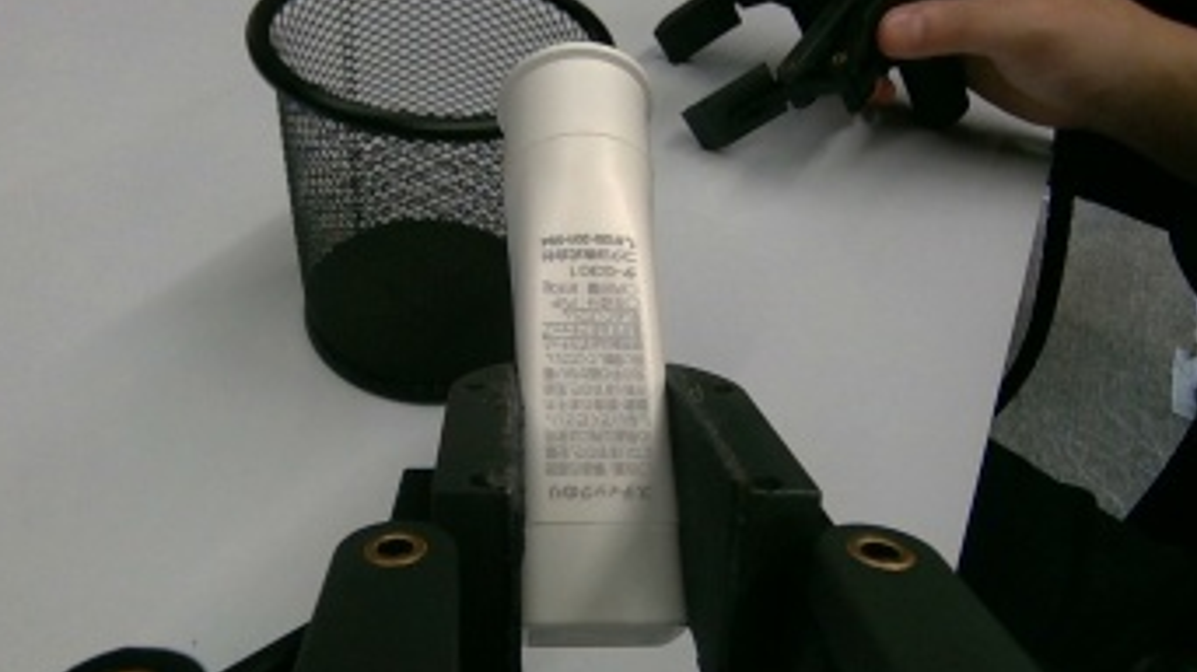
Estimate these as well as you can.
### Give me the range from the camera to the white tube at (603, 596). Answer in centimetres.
Depth: 9.0 cm.

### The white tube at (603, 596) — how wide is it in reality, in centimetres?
Somewhere near 1.9 cm.

